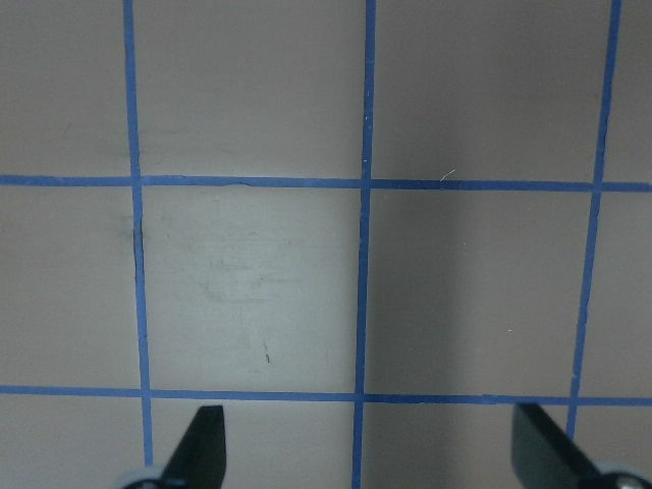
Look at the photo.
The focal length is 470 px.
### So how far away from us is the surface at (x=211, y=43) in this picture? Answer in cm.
47.2 cm.

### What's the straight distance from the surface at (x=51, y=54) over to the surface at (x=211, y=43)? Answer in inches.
6.4 in.

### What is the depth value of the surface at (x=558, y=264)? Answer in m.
0.503 m.

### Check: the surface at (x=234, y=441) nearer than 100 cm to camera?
Yes.

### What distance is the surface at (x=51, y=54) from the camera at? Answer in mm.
474 mm.

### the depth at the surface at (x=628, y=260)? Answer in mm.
502 mm.

